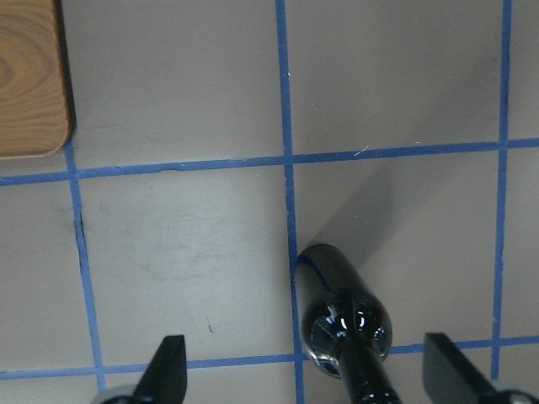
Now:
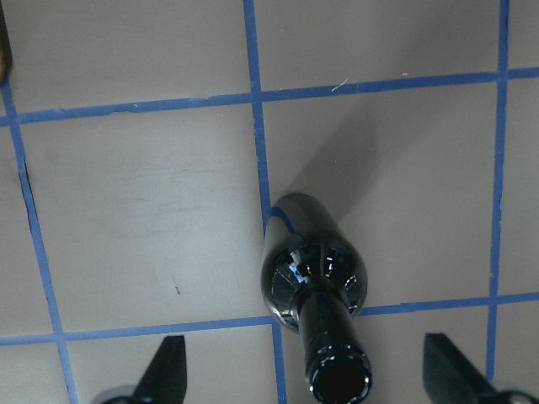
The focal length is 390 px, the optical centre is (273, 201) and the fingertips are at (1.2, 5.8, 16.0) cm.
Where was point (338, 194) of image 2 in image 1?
[358, 245]
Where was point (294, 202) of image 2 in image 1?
[322, 255]
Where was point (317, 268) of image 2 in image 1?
[351, 322]
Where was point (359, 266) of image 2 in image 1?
[385, 318]
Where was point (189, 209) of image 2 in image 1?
[225, 255]
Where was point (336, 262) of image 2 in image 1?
[366, 315]
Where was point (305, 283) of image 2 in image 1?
[343, 336]
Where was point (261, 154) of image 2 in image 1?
[290, 209]
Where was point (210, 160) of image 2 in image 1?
[245, 213]
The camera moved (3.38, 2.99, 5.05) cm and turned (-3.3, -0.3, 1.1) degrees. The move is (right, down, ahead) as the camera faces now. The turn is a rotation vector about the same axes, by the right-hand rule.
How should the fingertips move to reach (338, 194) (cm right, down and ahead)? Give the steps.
Same point in image 1: (358, 245)
Lens distortion: small
Corrected for the turn = (358, 245) rotated by (3.3, 0.3, -1.1) degrees = (360, 221)
Disparity in y = 221 - 194 = 27 px
Pixels from centre = 221 - 201 = 20 px
Depth = (focal length * move down - pixels from centre * move ahead) / disparity = (390 * 2.99 - 20 * 5.05) / 27 = (1166.1 - 101) / 27 = 1065.1 / 27 = 39.4 cm
Right of the camera = (x - centre x) * depth / focal length = (338 - 273) * 39.4 / 390 = 6.6 cm
Down from the camera = (y - centre y) * depth / focal length = (194 - 201) * 39.4 / 390 = -0.7 cm
Offset = (right, down, depth) - fingertips = (6.6, -0.7, 39.4) - (1.2, 5.8, 16.0) = (5.4, -6.5, 23.4) cm
Between the fingers? no
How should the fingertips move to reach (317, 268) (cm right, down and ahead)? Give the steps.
Same point in image 1: (351, 322)
Lens distortion: small
Corrected for the turn = (351, 322) rotated by (3.3, 0.3, -1.1) degrees = (354, 296)
Disparity in x = 354 - 317 = 37 px
Pixels from centre = 354 - 273 = 81 px
Depth = (focal length * move right - pixels from centre * move ahead) / disparity = (390 * 3.38 - 81 * 5.05) / 37 = (1318.2 - 409.05) / 37 = 909.15 / 37 = 24.6 cm
Right of the camera = (x - centre x) * depth / focal length = (317 - 273) * 24.6 / 390 = 2.8 cm
Down from the camera = (y - centre y) * depth / focal length = (268 - 201) * 24.6 / 390 = 4.2 cm
Offset = (right, down, depth) - fingertips = (2.8, 4.2, 24.6) - (1.2, 5.8, 16.0) = (1.6, -1.6, 8.6) cm
Between the fingers? no
